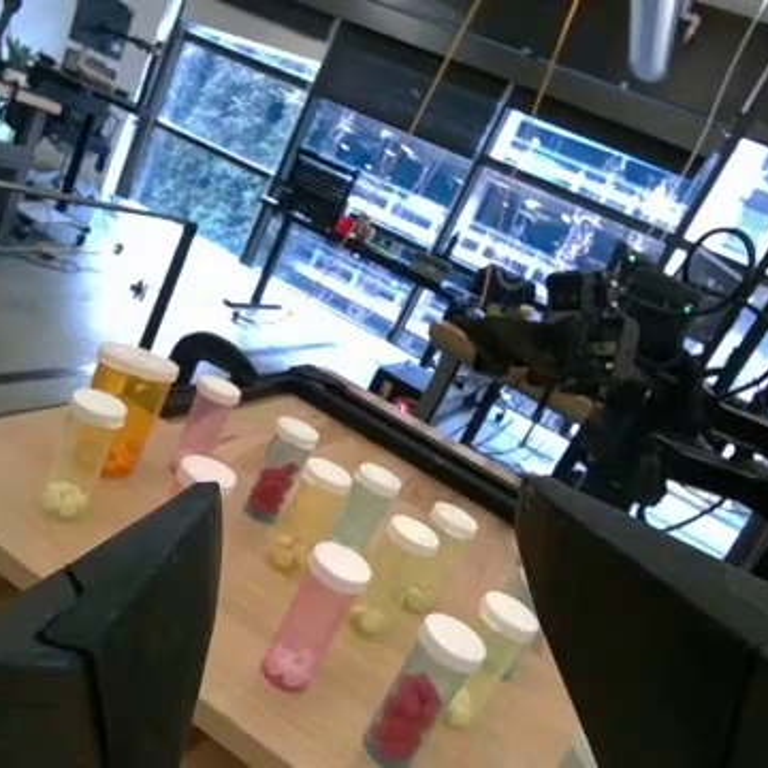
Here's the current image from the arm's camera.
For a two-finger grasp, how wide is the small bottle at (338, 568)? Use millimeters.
That'd be about 21 mm.
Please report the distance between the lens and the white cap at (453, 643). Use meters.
The white cap at (453, 643) sits about 0.271 m away.
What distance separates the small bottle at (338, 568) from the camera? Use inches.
Roughly 11.1 in from the viewpoint.
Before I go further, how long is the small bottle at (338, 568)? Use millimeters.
Best guess, 67 mm.
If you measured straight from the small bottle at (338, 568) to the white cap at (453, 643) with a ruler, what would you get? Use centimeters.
Looks like 5.3 cm.
